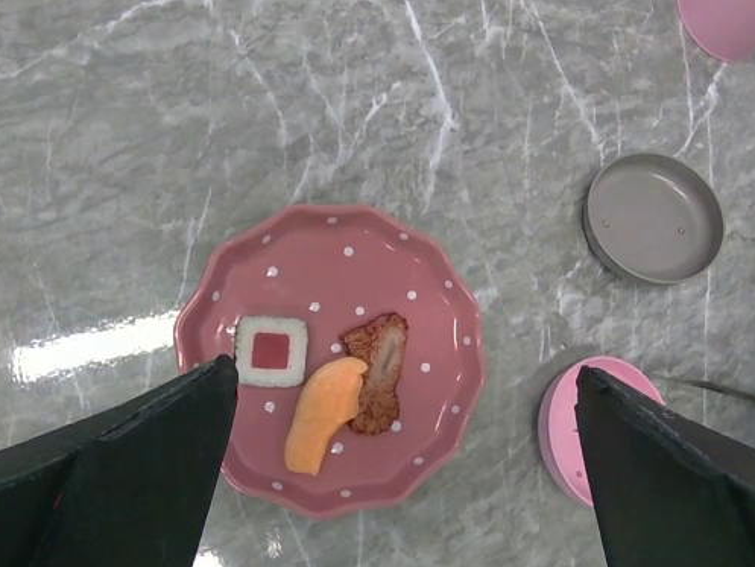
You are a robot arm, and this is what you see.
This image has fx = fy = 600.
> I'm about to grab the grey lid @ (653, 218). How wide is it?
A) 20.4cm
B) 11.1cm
B
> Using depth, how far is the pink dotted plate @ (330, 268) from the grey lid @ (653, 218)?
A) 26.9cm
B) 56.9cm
A
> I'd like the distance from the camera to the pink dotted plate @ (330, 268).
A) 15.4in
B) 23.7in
A
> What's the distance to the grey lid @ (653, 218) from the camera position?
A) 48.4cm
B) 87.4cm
A
